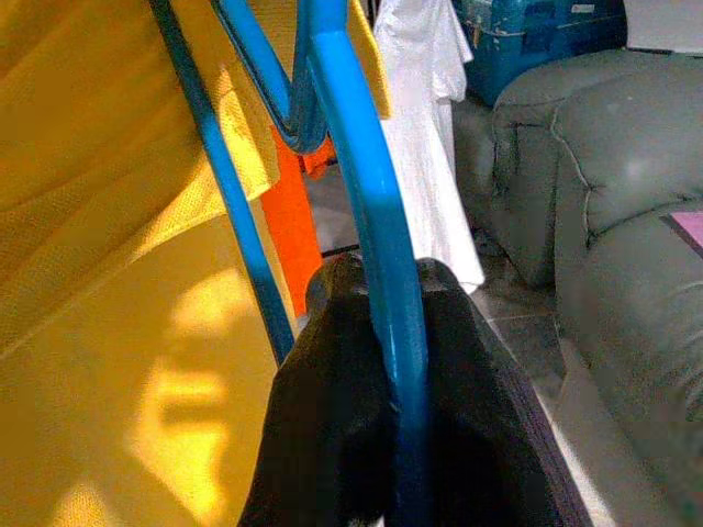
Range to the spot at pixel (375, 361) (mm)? 64
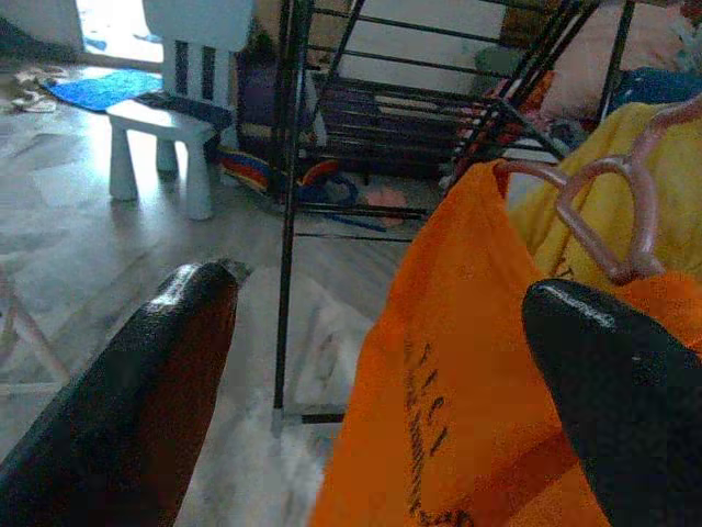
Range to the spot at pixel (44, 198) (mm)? 1210
